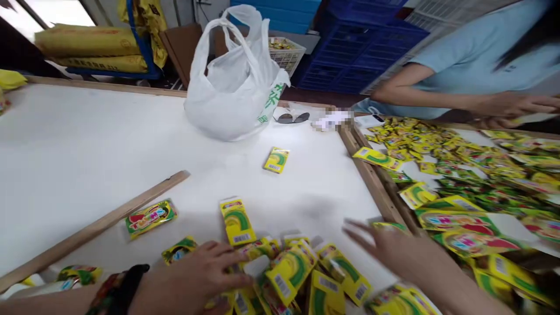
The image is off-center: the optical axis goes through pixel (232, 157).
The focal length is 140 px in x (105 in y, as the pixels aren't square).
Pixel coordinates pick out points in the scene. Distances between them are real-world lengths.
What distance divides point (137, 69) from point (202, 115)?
5.090ft

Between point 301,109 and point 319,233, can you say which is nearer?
point 319,233

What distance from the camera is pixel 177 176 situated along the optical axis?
366 millimetres

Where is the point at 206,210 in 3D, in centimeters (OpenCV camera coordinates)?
(-6.8, 18.0, 35.1)

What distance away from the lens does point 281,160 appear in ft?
1.413

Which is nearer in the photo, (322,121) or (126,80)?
(322,121)

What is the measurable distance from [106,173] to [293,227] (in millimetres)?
772

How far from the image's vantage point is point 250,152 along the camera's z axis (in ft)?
1.506

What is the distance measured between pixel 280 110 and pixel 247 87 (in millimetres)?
386

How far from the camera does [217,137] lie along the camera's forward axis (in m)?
0.449

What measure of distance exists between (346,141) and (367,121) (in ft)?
0.576

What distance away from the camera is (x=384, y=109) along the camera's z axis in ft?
2.149

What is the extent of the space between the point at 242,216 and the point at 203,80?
0.391 meters

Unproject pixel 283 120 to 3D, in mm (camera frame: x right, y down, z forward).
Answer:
(198, -191, 538)

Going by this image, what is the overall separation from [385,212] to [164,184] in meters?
0.601

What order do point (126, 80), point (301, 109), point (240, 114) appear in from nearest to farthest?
point (240, 114)
point (301, 109)
point (126, 80)

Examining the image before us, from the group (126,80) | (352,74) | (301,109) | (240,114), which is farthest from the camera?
(352,74)

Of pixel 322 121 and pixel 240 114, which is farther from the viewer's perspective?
pixel 322 121

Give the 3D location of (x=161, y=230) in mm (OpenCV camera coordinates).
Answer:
(-157, 210, 297)

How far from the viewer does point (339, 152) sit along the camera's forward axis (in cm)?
48.5

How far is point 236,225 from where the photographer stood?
30.9 cm

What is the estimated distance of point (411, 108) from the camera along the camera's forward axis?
1.916 ft

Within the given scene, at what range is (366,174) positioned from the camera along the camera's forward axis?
43.6 centimetres
